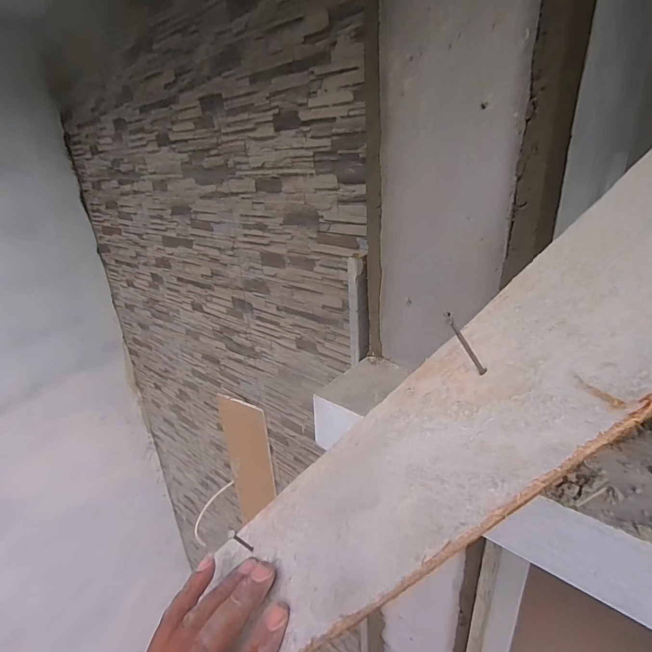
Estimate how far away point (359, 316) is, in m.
0.533
